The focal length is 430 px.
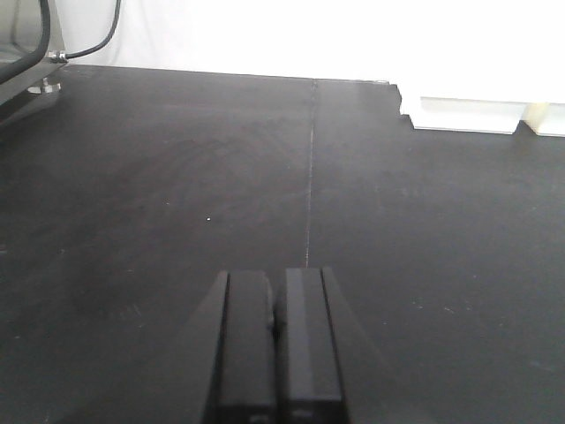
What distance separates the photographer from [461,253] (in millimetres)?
370

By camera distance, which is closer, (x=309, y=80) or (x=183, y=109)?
(x=183, y=109)

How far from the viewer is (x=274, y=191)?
44.4 cm

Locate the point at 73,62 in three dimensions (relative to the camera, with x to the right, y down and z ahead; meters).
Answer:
(-0.360, -0.233, 0.788)

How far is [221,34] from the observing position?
755 millimetres

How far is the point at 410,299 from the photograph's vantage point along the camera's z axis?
0.324 metres

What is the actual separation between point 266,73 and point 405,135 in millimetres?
315

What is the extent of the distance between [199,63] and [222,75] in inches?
2.22

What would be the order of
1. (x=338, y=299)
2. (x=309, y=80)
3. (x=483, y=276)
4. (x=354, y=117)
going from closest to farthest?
(x=338, y=299) < (x=483, y=276) < (x=354, y=117) < (x=309, y=80)

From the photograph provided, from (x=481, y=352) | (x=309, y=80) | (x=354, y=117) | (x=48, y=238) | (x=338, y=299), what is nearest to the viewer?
(x=338, y=299)

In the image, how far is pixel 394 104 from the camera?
660mm

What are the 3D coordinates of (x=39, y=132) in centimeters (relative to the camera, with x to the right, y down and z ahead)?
(-29.3, -7.4, 54.8)

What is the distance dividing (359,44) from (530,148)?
0.328m

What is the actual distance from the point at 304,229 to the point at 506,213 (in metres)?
0.200

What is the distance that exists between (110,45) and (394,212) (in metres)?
0.613

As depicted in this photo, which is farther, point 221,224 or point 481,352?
point 221,224

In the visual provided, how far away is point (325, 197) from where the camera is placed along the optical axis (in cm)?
43.7

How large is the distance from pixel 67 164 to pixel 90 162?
0.079ft

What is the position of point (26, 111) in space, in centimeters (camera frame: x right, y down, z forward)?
(-34.0, -11.0, 60.2)

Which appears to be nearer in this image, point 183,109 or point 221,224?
point 221,224

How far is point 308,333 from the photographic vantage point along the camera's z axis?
0.087 metres

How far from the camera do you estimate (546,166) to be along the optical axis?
1.663 ft

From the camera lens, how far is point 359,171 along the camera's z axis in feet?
1.587
